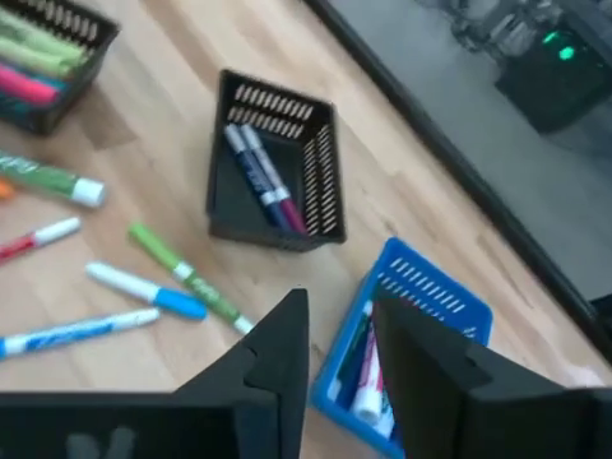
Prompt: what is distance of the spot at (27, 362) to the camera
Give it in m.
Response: 0.25m

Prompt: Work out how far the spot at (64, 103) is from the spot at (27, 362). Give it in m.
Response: 0.19m

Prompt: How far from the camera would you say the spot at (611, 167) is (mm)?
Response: 2772mm

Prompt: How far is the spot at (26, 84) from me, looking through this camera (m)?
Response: 0.30m

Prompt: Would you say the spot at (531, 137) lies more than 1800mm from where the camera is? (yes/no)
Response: Yes

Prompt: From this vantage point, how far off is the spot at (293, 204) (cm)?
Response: 39cm

